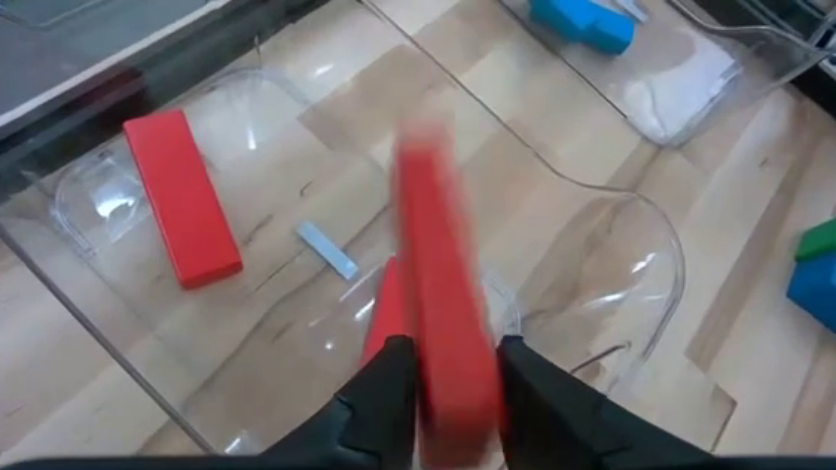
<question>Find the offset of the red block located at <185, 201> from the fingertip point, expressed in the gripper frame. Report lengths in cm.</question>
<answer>Move the gripper 12.0cm to the left, 0.8cm up and 13.2cm forward.</answer>
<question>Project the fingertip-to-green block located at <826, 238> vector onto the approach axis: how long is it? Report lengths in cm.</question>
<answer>Estimated 21.3cm.</answer>
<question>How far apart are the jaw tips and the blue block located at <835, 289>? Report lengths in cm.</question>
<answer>32.0cm from the fingertips.</answer>
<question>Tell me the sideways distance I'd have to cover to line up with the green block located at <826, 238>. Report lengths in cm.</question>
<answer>Looks like 26.7cm to the right.</answer>
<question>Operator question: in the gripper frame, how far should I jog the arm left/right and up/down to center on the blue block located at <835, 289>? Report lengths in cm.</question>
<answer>The sideways and vertical offset from the gripper's axis to the blue block located at <835, 289> is 25.6cm to the right and 5.7cm down.</answer>
